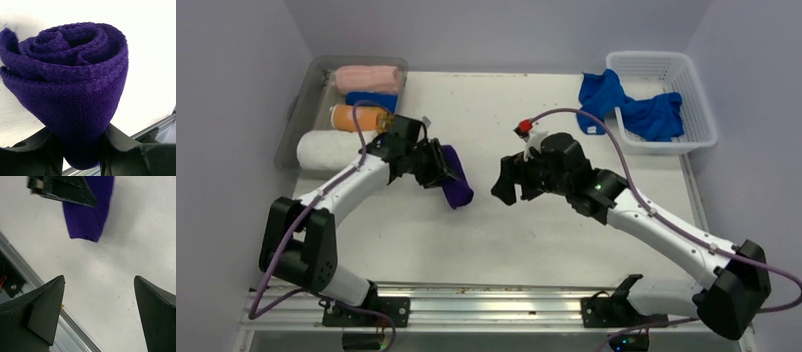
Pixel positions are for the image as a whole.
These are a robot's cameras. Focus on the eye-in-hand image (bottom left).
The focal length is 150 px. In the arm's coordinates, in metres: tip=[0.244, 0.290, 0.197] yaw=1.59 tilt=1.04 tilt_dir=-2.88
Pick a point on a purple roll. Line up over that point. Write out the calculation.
Purple roll: pixel (90, 208)
Going straight down, the gripper lands at: (134, 279)
Error right in the image ≈ -0.044 m
Error up in the image ≈ 0.111 m
Image right, in the arm's axes = (cos(yaw), sin(yaw)) = (cos(1.59), sin(1.59)) = (-0.019, 1.000)
Image up, in the arm's axes = (-sin(yaw), cos(yaw)) = (-1.000, -0.019)
Move = error right · image right + error up · image up = -0.044 · (-0.019, 1.000) + 0.111 · (-1.000, -0.019) = (-0.110, -0.046) m
Target = tip + move = (0.244, 0.290) + (-0.110, -0.046) = (0.134, 0.244) m
Length of the move = √((-0.110)² + (-0.046)²) = 0.119 m
Already lined up (within 0.02 m)? 0.119 ≥ 0.02, so no
